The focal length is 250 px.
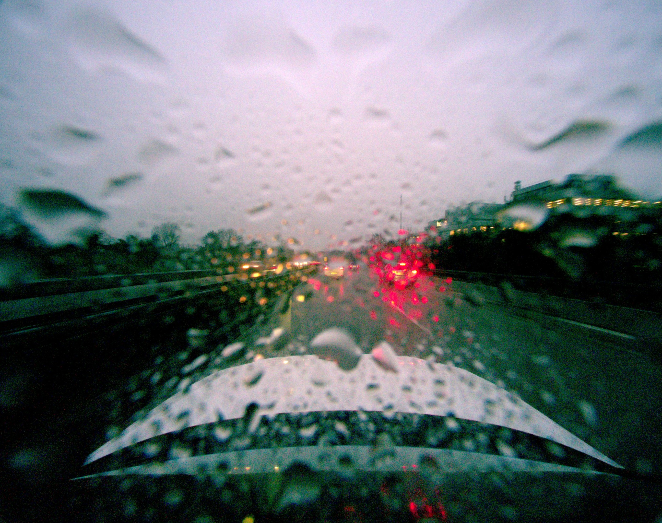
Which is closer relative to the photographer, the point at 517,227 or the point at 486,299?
the point at 486,299

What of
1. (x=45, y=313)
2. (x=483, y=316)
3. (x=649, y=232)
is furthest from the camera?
(x=649, y=232)

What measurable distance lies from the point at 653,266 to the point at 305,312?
44.7 feet

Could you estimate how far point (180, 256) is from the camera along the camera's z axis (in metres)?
47.2

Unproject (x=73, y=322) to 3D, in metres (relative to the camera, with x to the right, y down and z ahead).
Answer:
(-3.38, 0.80, 3.19)

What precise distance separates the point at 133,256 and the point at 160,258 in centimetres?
492

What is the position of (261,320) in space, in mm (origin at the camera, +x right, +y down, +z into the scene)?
(-1963, 1580, 6602)

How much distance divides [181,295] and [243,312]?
1.72 meters

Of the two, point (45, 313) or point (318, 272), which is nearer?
point (45, 313)

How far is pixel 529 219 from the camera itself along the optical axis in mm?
19615

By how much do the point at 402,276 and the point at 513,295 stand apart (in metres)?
5.27

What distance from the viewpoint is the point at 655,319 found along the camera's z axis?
622 centimetres

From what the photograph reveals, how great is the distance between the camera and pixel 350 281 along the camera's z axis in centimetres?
2050

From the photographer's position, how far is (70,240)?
5418 cm

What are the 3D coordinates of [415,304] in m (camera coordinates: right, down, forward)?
(4.49, 2.47, 13.91)

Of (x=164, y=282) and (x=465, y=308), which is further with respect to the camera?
(x=465, y=308)

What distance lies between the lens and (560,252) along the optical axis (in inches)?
569

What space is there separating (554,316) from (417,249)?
778 cm

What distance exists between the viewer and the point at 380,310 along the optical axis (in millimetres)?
7522

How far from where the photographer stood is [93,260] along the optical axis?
31839mm

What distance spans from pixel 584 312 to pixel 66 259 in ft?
145

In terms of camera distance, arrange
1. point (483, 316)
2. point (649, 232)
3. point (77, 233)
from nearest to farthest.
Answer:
1. point (483, 316)
2. point (649, 232)
3. point (77, 233)

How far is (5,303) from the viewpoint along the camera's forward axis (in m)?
2.57
